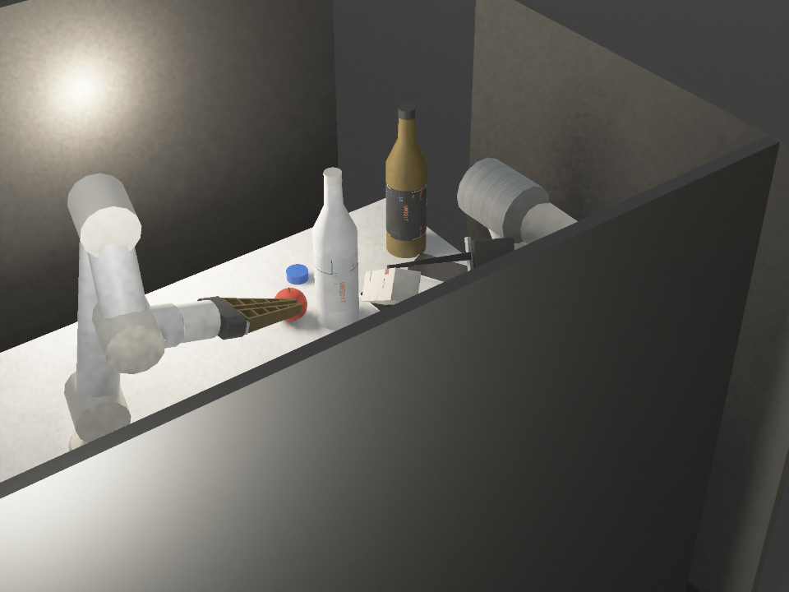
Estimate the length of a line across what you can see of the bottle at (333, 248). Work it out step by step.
Actual size ≈ 7.3 cm
Endpoints: (313, 249), (357, 248)
Size in pixels = √((357 − 313)² + (249 − 248)²) = 44 px
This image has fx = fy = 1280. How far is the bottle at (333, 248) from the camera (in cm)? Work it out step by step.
Distance from the camera = focal length × actual size / size in pixels = 1280 × 7.3 / 44 = 212.4 cm
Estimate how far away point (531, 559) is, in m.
1.851
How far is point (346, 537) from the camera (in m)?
1.545
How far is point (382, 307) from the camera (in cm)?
227.2
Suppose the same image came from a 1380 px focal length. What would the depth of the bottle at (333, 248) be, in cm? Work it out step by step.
Distance from the camera = focal length × actual size / size in pixels = 1380 × 7.3 / 44 = 229.0 cm
